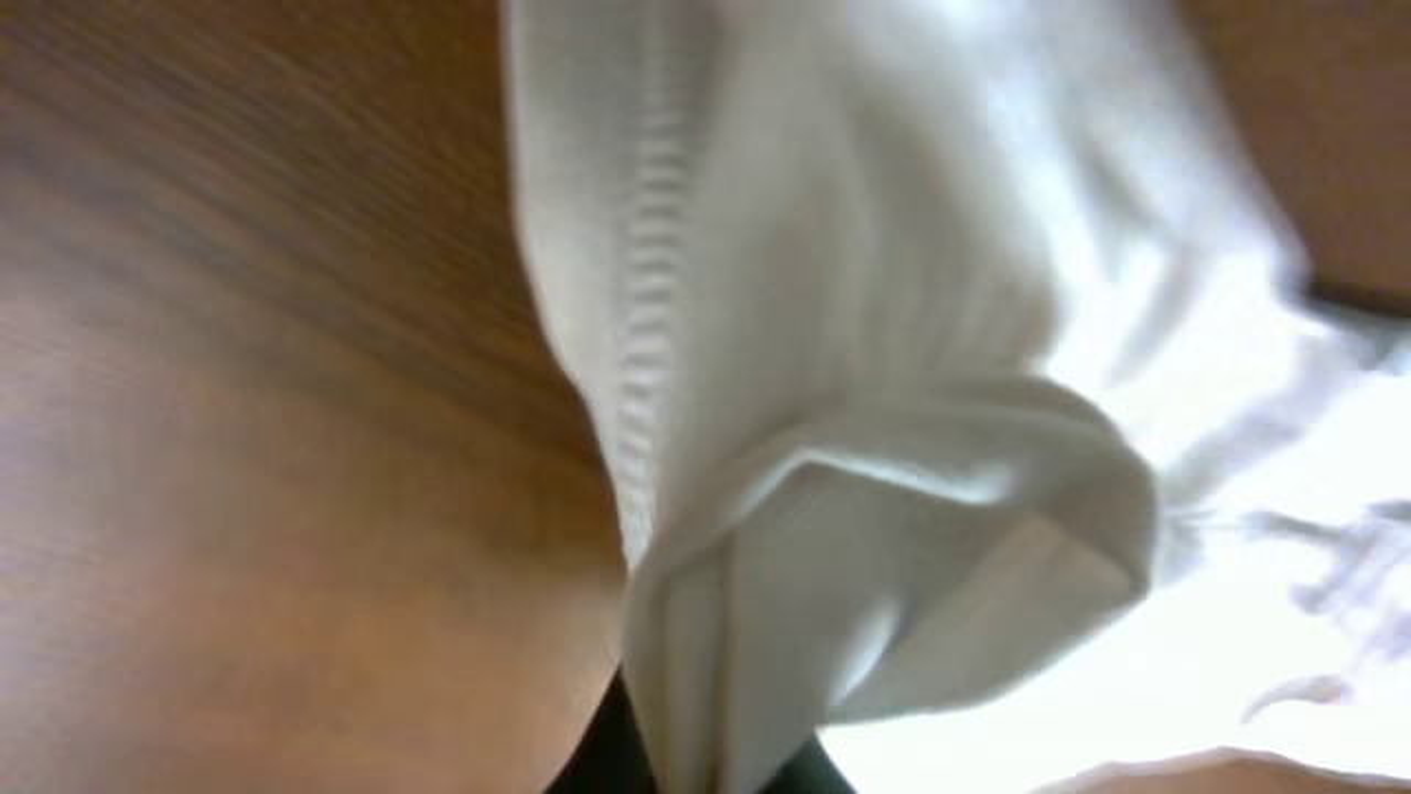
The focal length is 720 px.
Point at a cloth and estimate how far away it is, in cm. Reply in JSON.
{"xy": [913, 250], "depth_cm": 14.3}
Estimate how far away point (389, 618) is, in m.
0.164
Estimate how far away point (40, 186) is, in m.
0.114
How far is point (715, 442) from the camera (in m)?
0.150
